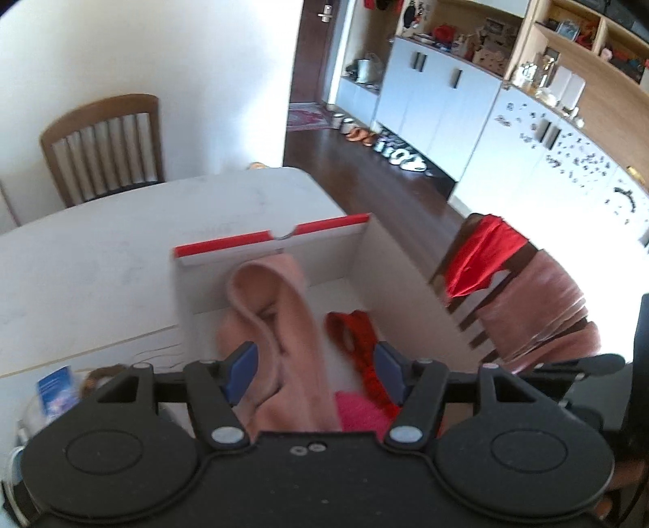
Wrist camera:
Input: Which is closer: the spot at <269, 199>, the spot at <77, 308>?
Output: That would be the spot at <77, 308>.
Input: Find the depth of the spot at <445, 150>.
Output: Around 1806 mm.
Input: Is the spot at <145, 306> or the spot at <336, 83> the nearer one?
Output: The spot at <145, 306> is closer to the camera.
